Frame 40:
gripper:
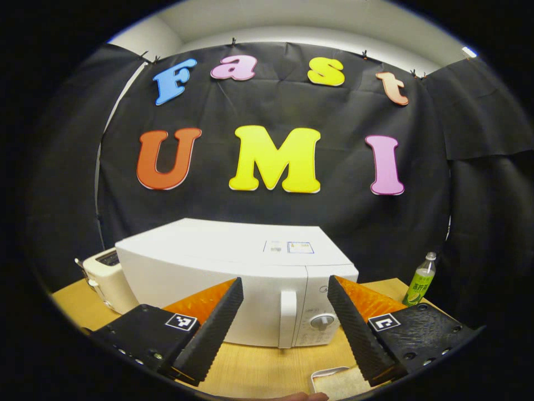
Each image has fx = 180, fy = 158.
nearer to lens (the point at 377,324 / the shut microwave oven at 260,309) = point at 377,324
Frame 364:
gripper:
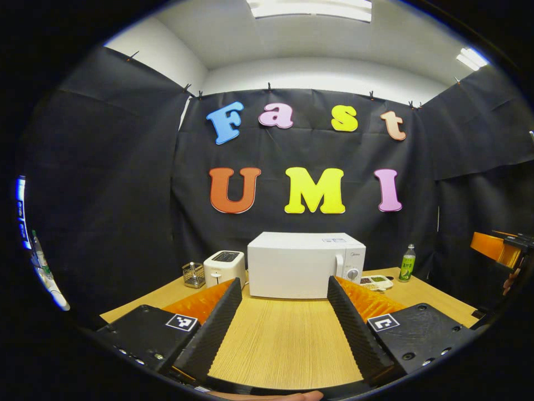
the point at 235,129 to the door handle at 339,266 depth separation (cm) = 55.3
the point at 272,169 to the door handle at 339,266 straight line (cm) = 69.8
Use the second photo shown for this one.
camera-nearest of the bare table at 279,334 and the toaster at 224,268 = bare table
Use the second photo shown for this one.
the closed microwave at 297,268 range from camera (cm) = 51.6
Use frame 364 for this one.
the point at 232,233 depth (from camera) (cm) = 97.4
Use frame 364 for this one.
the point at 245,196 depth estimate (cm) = 99.0
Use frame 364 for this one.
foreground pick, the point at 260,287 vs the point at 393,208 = point at 260,287
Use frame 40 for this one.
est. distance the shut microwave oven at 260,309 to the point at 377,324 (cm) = 18.0
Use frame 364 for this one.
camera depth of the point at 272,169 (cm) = 99.4
